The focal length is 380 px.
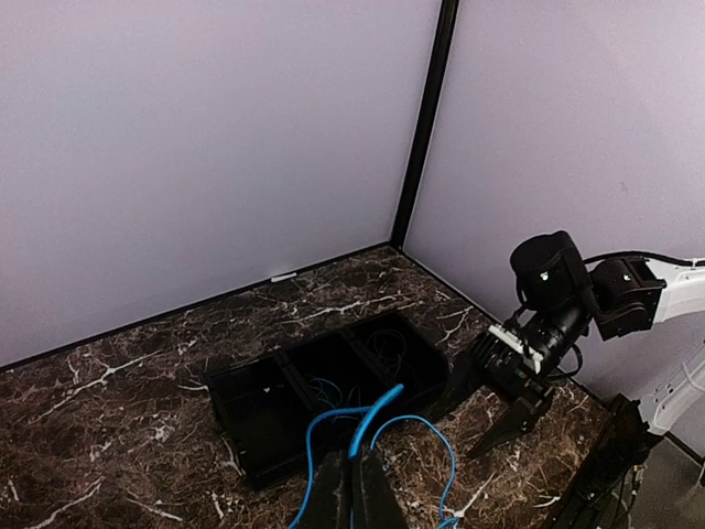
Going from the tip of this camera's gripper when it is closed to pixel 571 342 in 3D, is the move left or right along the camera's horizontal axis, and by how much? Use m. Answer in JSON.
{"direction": "right", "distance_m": 0.237}

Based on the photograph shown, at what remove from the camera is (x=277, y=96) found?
0.635 m

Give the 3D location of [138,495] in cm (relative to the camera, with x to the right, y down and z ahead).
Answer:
(-27.9, 31.1, 39.6)

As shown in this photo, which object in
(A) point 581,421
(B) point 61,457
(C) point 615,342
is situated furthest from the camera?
(C) point 615,342

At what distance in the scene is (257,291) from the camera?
0.794 m

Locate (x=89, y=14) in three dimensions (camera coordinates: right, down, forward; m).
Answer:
(-0.353, -0.350, 0.362)

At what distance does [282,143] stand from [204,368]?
1.439 ft

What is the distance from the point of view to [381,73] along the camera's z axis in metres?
0.751

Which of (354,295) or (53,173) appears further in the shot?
(354,295)

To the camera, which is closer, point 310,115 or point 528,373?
point 528,373

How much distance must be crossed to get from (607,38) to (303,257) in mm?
822

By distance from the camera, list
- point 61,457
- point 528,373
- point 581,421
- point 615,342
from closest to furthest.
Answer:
1. point 528,373
2. point 61,457
3. point 581,421
4. point 615,342

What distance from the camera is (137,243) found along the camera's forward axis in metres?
0.605

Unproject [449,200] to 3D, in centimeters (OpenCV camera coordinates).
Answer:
(27.1, -16.8, 92.7)

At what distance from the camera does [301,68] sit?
63.2 cm

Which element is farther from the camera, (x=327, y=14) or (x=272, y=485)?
(x=327, y=14)

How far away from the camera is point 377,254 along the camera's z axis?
3.224 feet

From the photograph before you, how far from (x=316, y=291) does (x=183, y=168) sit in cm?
38.5

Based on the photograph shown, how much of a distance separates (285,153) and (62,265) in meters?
0.469

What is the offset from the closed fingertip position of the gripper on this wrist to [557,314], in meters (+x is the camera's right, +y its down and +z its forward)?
(0.216, -0.005, 0.249)

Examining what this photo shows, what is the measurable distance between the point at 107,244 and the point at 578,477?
90.3cm

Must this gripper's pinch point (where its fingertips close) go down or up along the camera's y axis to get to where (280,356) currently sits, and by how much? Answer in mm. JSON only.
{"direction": "down", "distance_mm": 82}

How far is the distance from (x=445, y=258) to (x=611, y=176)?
0.491 metres

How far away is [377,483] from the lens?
74 millimetres

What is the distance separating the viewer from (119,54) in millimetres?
425

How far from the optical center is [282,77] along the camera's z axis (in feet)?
2.035

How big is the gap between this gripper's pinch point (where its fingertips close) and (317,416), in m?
0.409
